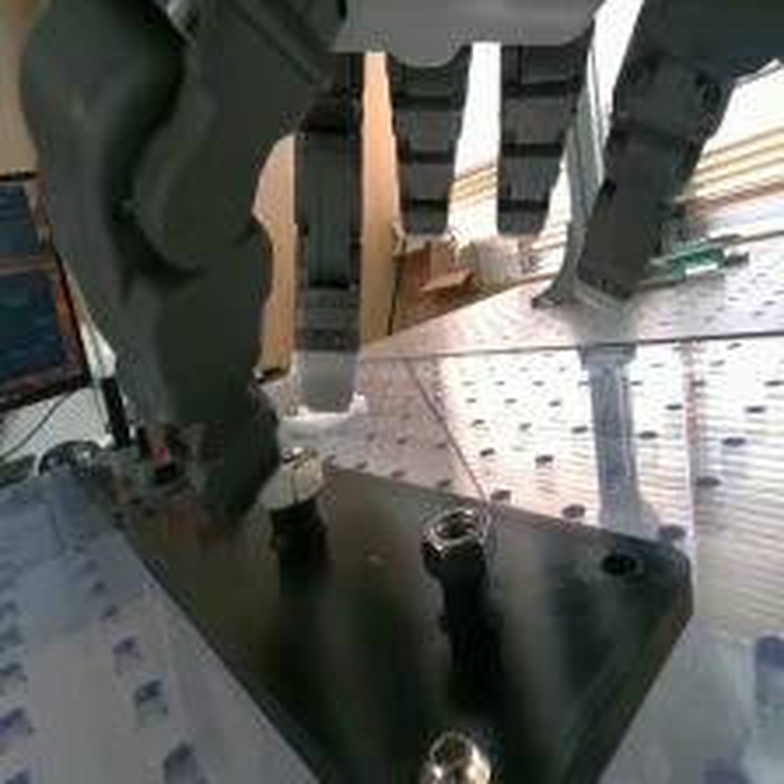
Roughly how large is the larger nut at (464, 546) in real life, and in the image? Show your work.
True size ≈ 1.3 cm
Opposite edges: (421, 546), (491, 546)
Size in the image = 491 - 421 = 70 px
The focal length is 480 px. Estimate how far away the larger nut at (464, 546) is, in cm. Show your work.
Distance = focal length × true size / size in the image = 480 × 1.3 / 70 = 8.9 cm
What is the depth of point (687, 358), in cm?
21.9
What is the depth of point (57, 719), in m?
0.107
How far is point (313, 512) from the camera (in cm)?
13.9
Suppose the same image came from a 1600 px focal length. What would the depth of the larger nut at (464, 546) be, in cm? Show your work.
Distance = focal length × true size / size in the image = 1600 × 1.3 / 70 = 29.7 cm
